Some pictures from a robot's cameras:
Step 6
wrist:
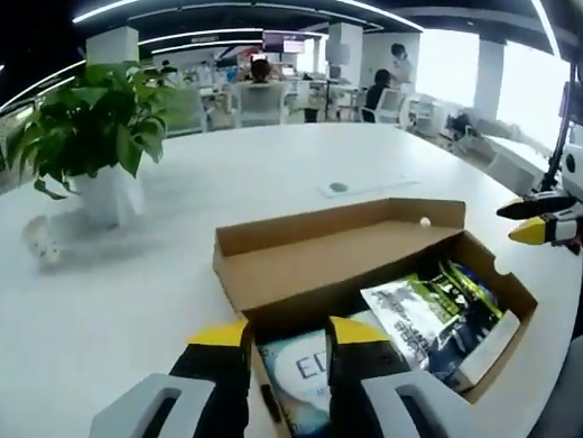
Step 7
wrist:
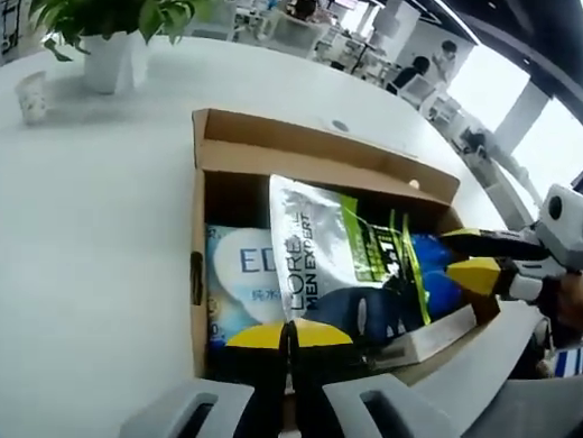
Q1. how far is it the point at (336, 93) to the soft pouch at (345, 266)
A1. 62.8 centimetres

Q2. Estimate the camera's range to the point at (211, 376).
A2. 6.1 centimetres

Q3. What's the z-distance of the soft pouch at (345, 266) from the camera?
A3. 15.9 centimetres

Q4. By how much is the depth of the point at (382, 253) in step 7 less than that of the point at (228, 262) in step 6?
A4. 10.5 centimetres

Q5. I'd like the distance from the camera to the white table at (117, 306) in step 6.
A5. 23.9 centimetres

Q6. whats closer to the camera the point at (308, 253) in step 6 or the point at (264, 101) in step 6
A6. The point at (308, 253) in step 6

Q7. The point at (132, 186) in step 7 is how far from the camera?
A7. 21.9 centimetres

